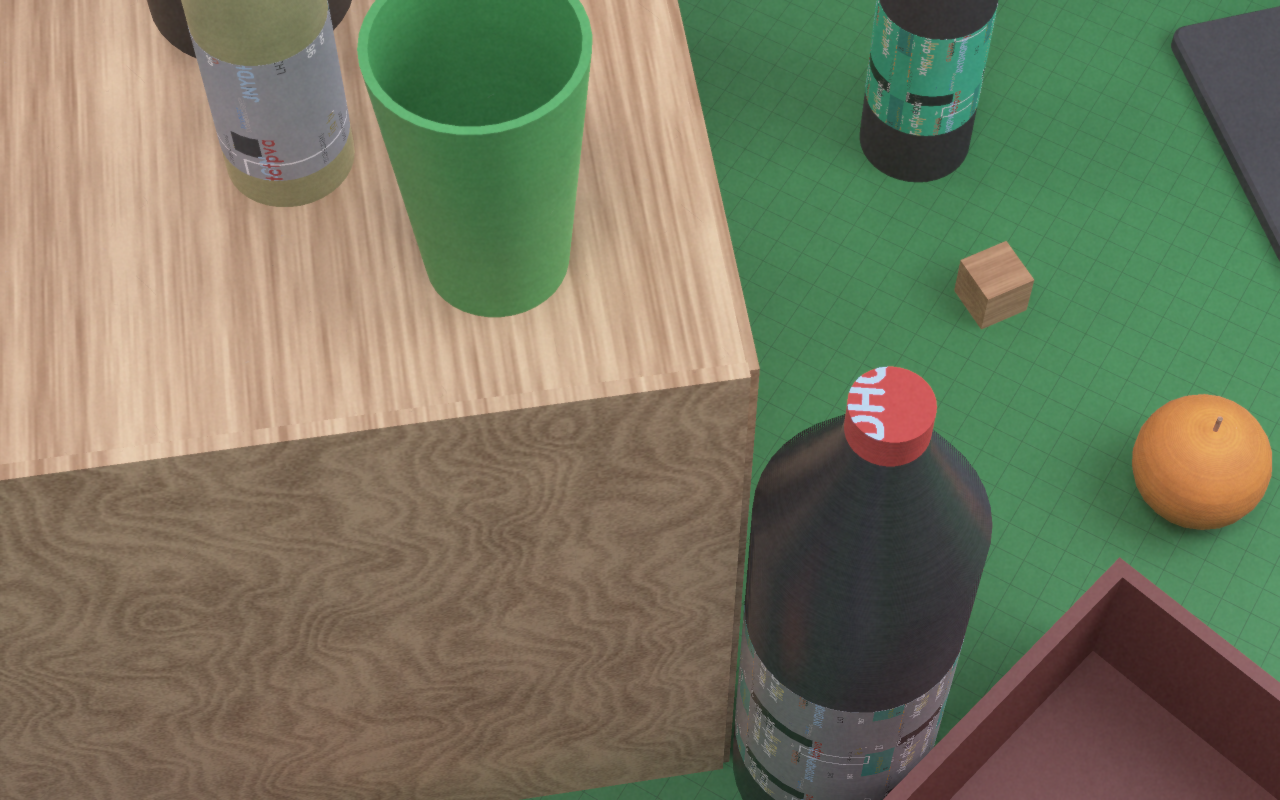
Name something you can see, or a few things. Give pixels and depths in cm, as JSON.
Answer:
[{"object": "block", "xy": [993, 285], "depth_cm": 110.2}, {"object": "cup", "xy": [488, 176], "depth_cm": 64.6}]

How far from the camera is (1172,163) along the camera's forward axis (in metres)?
1.177

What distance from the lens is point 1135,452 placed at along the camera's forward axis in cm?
104.2

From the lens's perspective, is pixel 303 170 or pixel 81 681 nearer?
pixel 303 170

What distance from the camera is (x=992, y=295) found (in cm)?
109.9

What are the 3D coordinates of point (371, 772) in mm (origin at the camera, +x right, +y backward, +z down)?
(-115, -935, 160)

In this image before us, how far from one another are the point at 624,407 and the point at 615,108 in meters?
0.120

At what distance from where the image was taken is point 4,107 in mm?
772

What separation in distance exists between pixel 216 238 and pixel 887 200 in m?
0.508

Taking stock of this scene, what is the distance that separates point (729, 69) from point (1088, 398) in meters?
0.279

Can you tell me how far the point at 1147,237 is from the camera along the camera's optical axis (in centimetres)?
115.1

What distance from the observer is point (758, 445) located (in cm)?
108.5

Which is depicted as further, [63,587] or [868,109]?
[868,109]

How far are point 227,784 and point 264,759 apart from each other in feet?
0.090

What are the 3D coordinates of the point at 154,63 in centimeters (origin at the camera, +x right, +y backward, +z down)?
(-17.4, -78.3, -12.1)

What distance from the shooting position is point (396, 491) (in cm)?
73.7

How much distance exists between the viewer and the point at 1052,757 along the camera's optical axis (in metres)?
0.994

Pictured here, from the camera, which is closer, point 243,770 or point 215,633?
point 215,633
